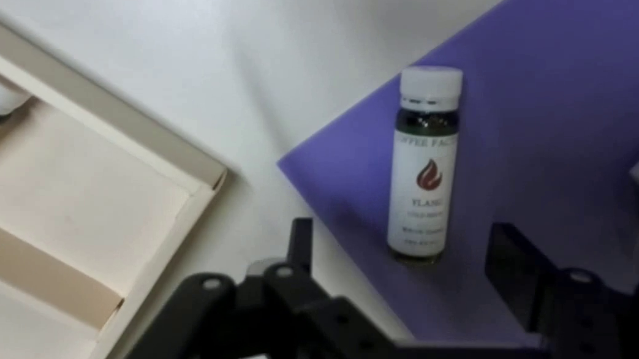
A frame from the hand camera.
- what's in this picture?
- A small white-capped bottle with a white label lies on a purple sheet, with black gripper fingers at the bottom edge and part of a pale tray or box on the left.
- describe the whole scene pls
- A wrist camera looks down at a white surface with a purple sheet covering the right side. A dark bottle with a white cap and a flame logo on its label is on the sheet, between two black gripper fingers. On the left is part of an off-white tray or box with a tan strip inside.
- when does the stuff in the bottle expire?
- Can't tell the expiry date from this photo.
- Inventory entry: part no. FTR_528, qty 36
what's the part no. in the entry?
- The part number is FTR_528.
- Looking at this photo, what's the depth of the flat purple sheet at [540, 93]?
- 17.8 cm
